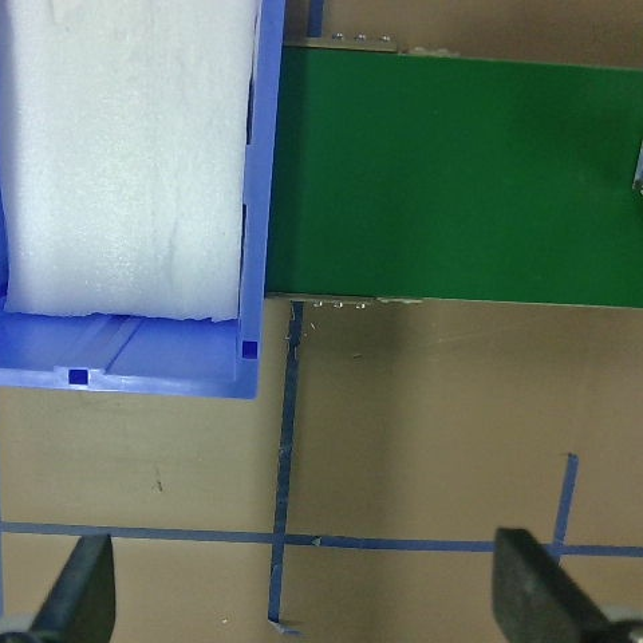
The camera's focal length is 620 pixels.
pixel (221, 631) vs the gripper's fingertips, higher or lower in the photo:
lower
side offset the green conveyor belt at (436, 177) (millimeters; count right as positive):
102
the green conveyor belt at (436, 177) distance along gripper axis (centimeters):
24.6
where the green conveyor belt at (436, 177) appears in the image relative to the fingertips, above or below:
above
